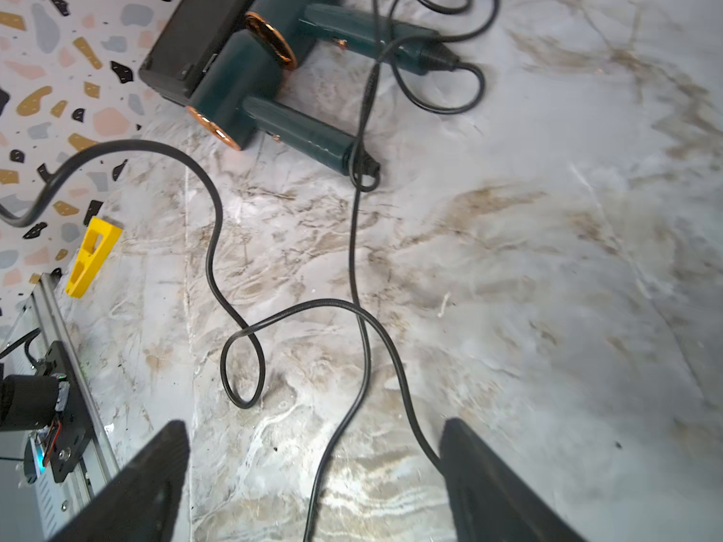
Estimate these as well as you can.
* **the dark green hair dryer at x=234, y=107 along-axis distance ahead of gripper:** 33.0 cm.
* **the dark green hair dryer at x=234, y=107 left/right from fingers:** Left: 9.5 cm.
